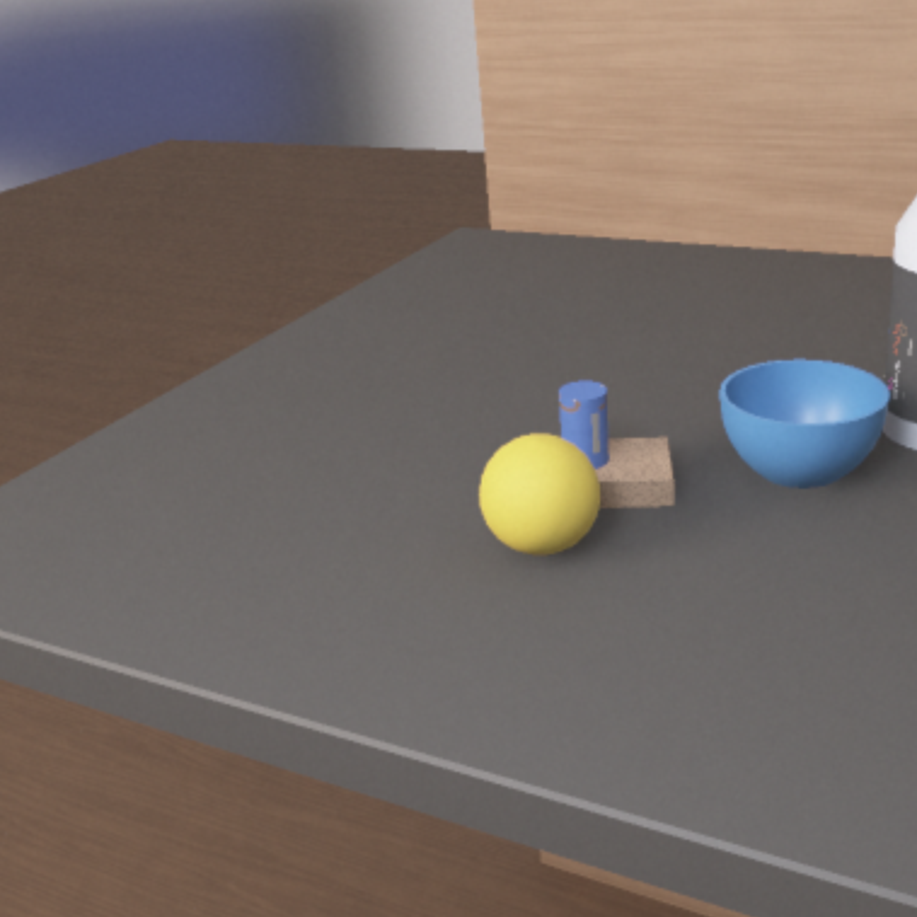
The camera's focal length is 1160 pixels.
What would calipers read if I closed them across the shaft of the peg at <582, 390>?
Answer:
Approx. 2.4 centimetres.
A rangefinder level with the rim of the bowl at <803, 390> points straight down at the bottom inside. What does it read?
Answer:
Approx. 4.2 centimetres.
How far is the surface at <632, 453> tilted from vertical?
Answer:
Approx. 90 deg.
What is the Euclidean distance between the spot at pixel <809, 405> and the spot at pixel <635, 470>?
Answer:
Approx. 11.4 centimetres.
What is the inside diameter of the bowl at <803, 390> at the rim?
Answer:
Approx. 7.9 centimetres.
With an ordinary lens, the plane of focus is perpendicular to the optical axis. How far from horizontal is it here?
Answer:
Approx. 64 deg.
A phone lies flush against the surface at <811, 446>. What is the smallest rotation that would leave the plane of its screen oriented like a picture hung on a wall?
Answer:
Approx. 9 deg.
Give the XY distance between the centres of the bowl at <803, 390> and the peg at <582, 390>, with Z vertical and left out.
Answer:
Approx. 11.3 centimetres.
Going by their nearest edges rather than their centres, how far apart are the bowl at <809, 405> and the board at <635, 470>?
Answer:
Approx. 3.1 centimetres.
